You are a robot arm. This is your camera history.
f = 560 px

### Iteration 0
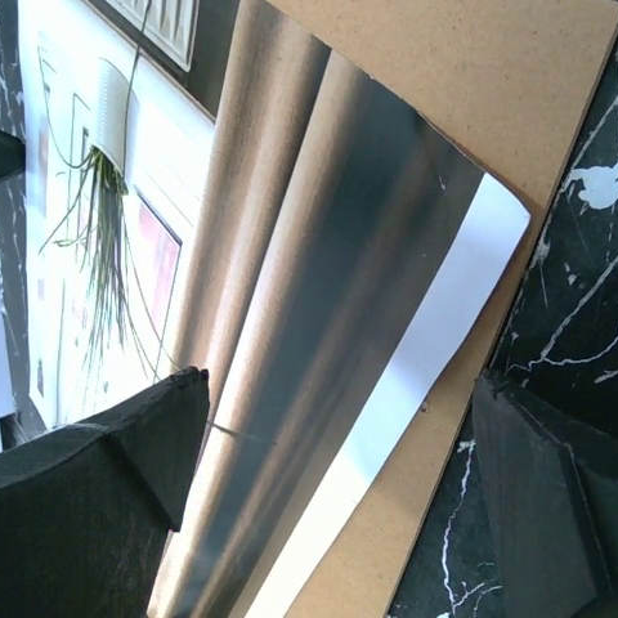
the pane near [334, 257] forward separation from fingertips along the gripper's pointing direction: 2 inches

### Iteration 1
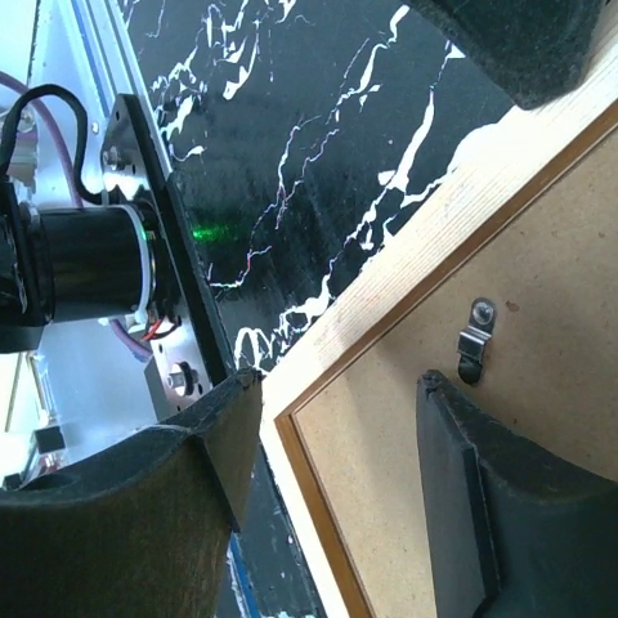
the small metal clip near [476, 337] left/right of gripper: right
